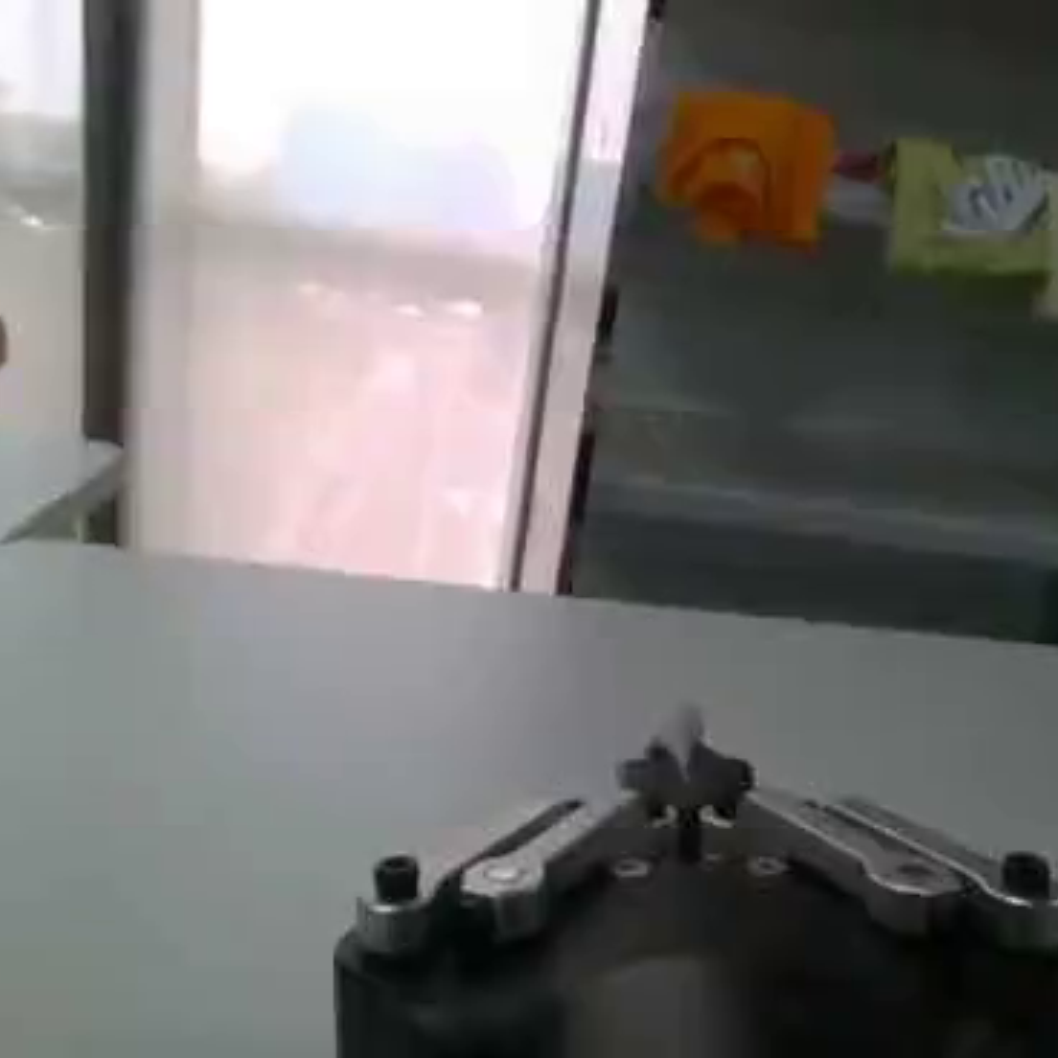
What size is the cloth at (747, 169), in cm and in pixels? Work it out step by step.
Actual size ≈ 17.0 cm
Opposite edges: (662, 157), (822, 180)
Size in the image = √((822 - 662)² + (180 - 157)²) = 162 px
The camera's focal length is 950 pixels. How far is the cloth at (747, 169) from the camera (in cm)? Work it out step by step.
Depth = focal length · actual size / size in the image = 950 · 17.0 / 162 = 99.7 cm
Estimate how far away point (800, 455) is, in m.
1.330
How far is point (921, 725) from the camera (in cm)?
46.4
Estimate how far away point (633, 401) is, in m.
1.434
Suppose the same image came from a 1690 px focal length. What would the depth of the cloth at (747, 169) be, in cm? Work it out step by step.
Depth = focal length · actual size / size in the image = 1690 · 17.0 / 162 = 177.3 cm
